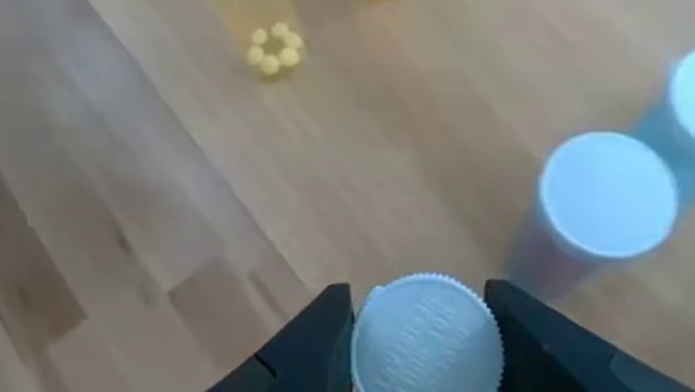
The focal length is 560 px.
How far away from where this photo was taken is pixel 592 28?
19.0 cm

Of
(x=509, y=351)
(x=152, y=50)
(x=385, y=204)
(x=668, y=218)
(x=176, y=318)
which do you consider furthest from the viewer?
(x=176, y=318)

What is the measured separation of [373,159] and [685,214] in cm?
9.8

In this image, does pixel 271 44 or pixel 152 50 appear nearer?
pixel 271 44

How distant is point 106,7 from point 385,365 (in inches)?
7.31

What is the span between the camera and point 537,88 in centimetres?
18.6

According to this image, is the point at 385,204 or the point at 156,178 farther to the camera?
the point at 156,178

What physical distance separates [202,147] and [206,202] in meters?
0.161

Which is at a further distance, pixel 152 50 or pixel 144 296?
pixel 144 296

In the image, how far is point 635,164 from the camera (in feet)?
0.366

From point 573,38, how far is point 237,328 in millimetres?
230

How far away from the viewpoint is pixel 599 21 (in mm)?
190

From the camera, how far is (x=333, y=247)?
17.4cm

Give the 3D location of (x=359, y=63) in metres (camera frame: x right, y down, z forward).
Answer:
(0.004, -0.046, 0.196)

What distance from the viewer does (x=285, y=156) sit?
0.187 metres

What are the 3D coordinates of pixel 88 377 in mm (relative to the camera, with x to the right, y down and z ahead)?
(-146, 103, 318)

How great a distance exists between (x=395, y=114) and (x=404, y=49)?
0.087 ft

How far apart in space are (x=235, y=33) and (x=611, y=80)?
0.124 m

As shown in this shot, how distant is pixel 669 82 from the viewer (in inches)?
4.53

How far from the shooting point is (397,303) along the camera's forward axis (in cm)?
9.4

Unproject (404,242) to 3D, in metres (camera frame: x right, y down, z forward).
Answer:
(0.018, 0.015, 0.173)

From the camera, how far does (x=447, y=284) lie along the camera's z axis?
0.094 m

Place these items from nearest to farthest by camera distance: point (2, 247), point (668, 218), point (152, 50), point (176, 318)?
point (668, 218), point (152, 50), point (176, 318), point (2, 247)
